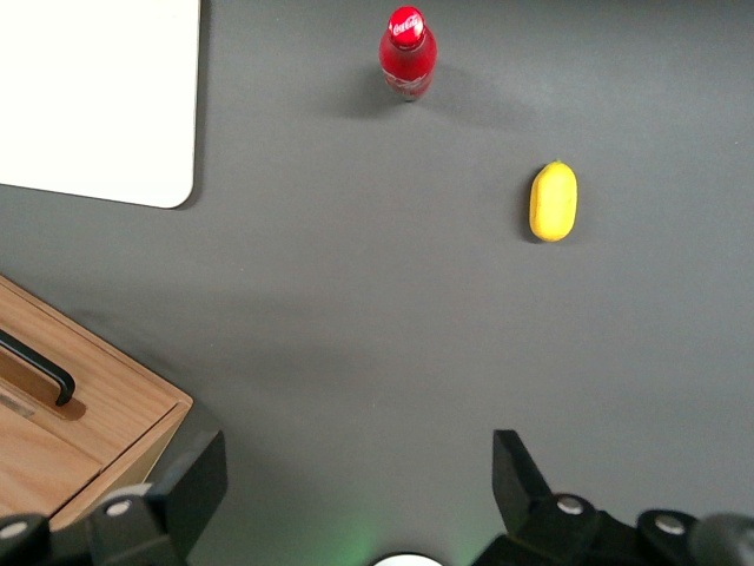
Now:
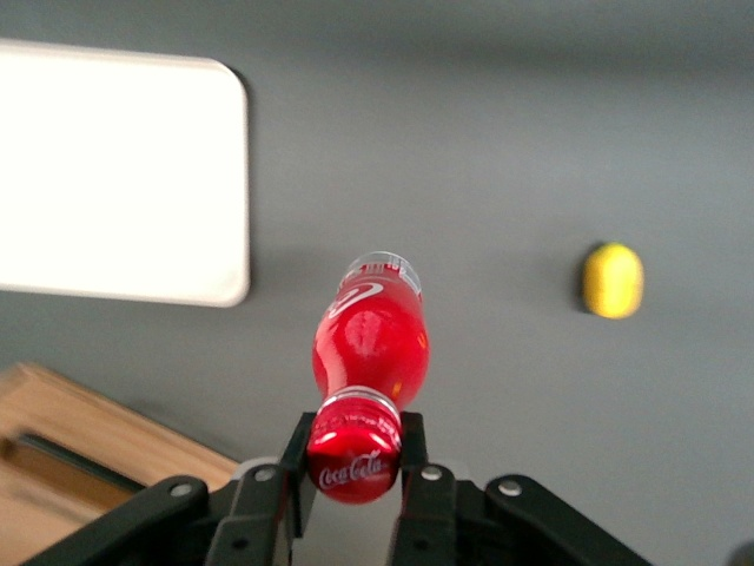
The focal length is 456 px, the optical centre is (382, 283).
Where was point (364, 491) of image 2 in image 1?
moved
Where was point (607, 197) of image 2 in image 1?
[551, 118]
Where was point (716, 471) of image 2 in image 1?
[675, 428]
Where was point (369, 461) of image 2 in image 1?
moved
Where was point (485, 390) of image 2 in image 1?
[430, 320]
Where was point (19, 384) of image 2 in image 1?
out of view
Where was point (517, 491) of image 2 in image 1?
on the gripper
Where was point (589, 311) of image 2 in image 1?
[535, 239]
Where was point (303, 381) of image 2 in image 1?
[246, 299]
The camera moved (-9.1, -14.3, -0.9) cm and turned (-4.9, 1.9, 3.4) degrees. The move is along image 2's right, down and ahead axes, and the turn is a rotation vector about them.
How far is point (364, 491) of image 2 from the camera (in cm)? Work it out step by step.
Match in image 1: it moved, so can't triangulate
Depth by eye: about 12.4 cm
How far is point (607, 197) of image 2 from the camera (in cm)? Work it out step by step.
Match in image 1: (551, 118)
Lens distortion: small
With the camera's turn undone = (551, 118) rotated by (4.9, -1.9, -3.4) degrees = (528, 65)
Disparity in y = 65 - 197 = -132 px
Pixels from centre = 65 - 283 = -218 px
Depth = (focal length * move down - pixels from centre * move ahead) / disparity = (456 * (-14.3) - (-218) * (-0.9)) / (-132) = (-6520.8 - 196.2) / (-132) = -6717 / (-132) = 50.9 cm
